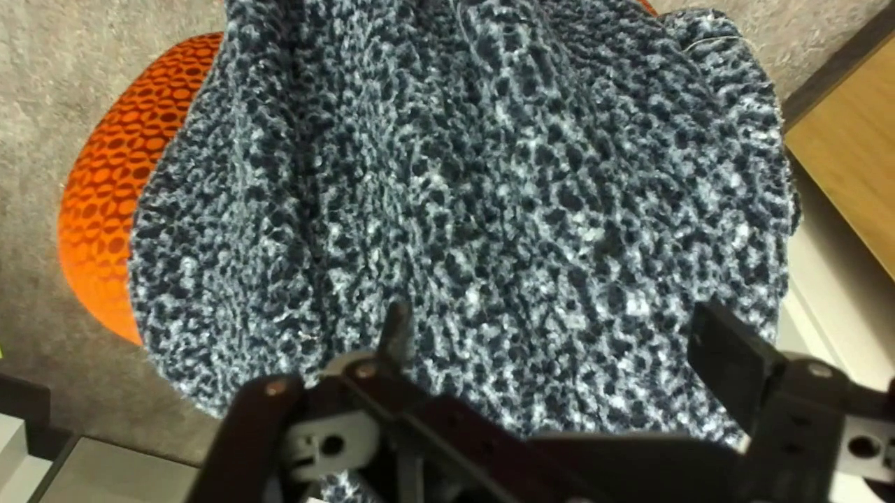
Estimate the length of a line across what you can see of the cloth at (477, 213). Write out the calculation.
True size ≈ 36.3 cm
Edge pixels: (140, 201), (795, 225)
Size in pixels = √((795 − 140)² + (225 − 201)²) = 655 px
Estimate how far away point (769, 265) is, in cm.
23.2
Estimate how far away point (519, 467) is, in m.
0.078
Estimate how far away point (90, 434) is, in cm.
252.0
